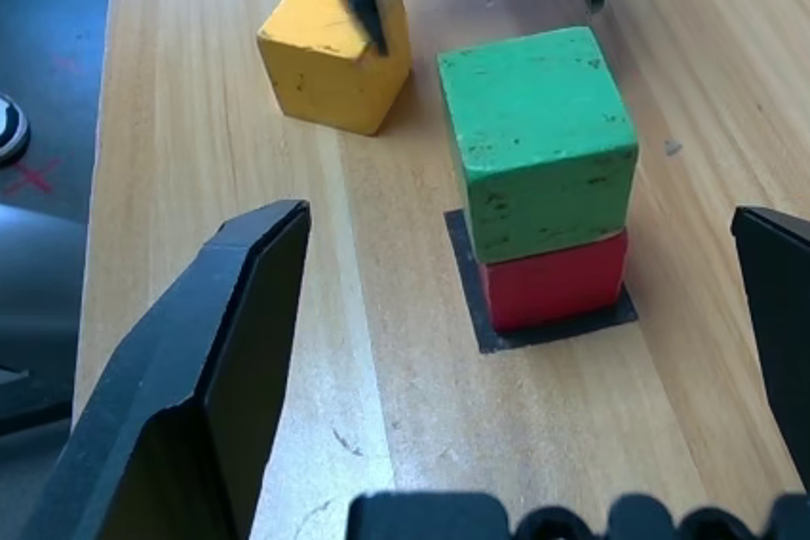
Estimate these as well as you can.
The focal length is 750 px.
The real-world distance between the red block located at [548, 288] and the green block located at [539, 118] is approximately 59 millimeters.
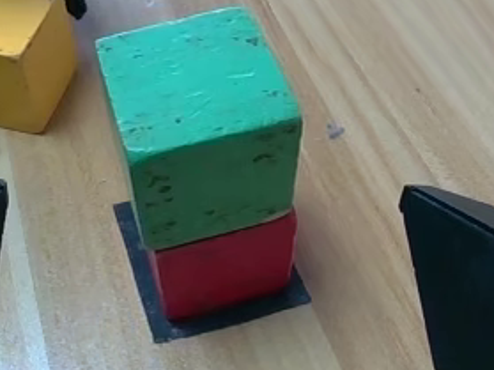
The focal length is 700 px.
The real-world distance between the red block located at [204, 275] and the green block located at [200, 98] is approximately 57 millimeters.
